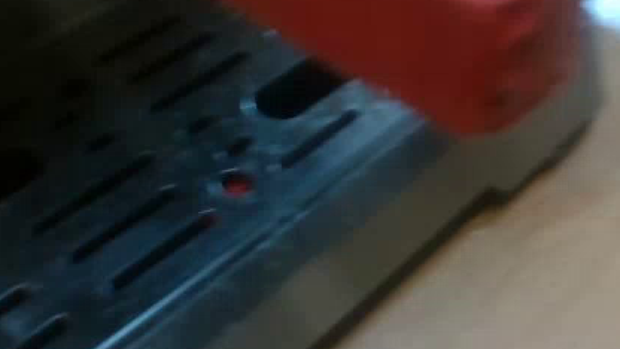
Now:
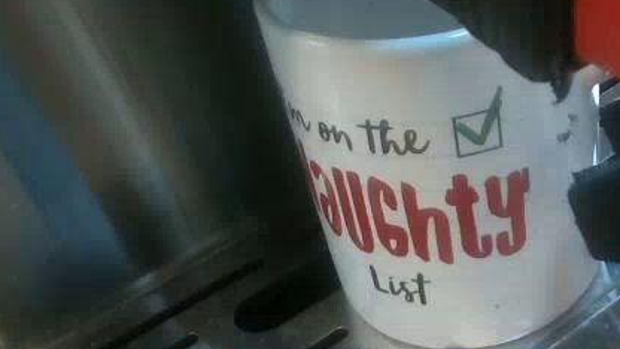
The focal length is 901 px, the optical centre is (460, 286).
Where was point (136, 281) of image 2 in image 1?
out of view
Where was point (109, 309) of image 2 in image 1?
out of view
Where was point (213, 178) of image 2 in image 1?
out of view
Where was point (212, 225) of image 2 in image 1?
out of view
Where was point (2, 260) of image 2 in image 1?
out of view
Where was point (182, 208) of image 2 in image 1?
out of view
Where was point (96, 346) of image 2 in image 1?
out of view
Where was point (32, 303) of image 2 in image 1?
out of view
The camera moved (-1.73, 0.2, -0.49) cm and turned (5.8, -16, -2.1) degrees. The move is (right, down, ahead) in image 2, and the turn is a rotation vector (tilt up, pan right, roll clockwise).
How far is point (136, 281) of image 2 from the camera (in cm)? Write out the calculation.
In image 1: out of view, so can't triangulate
Estimated depth: about 28.1 cm
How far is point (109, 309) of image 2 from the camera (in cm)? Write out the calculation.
In image 1: out of view, so can't triangulate
Estimated depth: about 27.8 cm
